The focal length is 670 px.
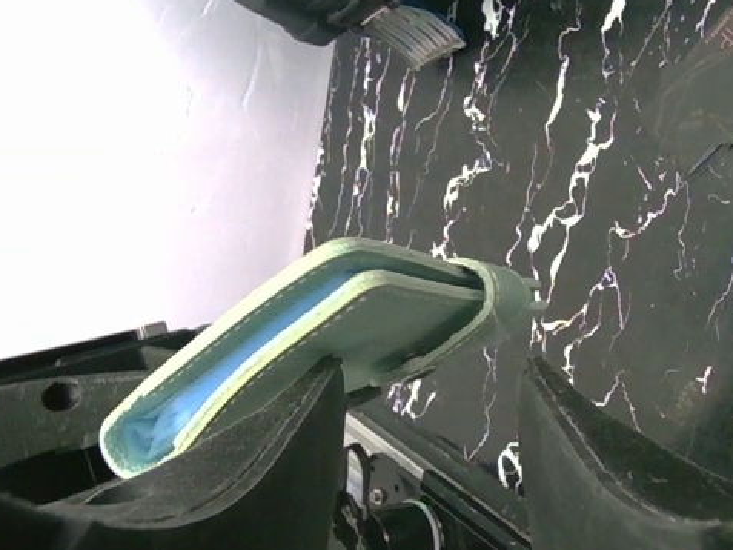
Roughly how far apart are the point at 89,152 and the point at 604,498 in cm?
66.0

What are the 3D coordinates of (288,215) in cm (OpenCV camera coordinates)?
(-8.7, -6.7, 77.2)

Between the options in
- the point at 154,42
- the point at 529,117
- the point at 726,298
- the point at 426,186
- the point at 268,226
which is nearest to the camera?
the point at 726,298

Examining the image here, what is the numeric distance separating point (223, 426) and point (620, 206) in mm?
341

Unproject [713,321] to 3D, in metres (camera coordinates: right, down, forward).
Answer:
(0.196, 0.026, 0.356)

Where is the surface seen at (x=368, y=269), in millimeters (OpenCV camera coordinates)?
(1, -1, 128)

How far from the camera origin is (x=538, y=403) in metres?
0.121

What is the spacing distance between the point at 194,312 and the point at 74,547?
2.347ft

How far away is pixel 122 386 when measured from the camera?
18.8cm

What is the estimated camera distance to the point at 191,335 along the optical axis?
0.242 m

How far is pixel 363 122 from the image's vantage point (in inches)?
27.00

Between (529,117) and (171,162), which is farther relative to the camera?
(171,162)

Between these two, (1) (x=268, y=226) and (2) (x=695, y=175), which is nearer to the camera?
(2) (x=695, y=175)

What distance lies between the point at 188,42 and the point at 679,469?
67.6cm

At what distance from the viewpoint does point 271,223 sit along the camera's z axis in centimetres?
76.4

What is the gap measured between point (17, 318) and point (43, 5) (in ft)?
0.924

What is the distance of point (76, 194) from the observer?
655 millimetres

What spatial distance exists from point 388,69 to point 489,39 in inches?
5.78

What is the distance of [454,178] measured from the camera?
1.835 ft

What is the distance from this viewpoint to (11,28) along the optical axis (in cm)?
59.8

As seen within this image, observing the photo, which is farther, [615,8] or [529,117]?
[529,117]

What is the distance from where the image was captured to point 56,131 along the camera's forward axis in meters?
0.634

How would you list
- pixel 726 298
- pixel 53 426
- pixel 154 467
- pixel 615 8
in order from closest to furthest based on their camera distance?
pixel 154 467
pixel 53 426
pixel 726 298
pixel 615 8
